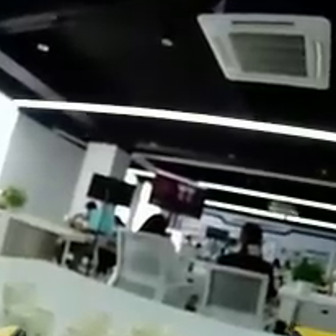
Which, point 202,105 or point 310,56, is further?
point 202,105

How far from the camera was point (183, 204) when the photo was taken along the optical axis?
3384 millimetres

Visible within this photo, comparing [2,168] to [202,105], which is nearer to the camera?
[202,105]

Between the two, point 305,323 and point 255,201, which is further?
point 255,201

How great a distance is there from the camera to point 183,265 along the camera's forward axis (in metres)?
2.500

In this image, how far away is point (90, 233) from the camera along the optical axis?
14.306 ft

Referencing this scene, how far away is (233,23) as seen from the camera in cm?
226.8

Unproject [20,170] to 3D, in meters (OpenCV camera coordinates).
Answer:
(-2.727, 0.035, 5.990)

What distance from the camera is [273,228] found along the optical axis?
6118 millimetres

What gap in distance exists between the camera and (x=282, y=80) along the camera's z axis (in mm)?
2800

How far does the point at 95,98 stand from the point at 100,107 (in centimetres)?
24.2

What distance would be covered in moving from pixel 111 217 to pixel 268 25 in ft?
9.980

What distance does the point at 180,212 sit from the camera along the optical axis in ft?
10.980

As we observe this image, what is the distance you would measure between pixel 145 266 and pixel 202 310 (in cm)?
51.7

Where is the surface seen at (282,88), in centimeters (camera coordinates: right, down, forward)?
(124.2, -85.4, 351.7)

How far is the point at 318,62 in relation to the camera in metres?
2.381

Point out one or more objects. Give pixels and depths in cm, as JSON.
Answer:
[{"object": "vent", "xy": [266, 48], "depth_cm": 242.6}]

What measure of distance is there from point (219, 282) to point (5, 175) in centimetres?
480.2
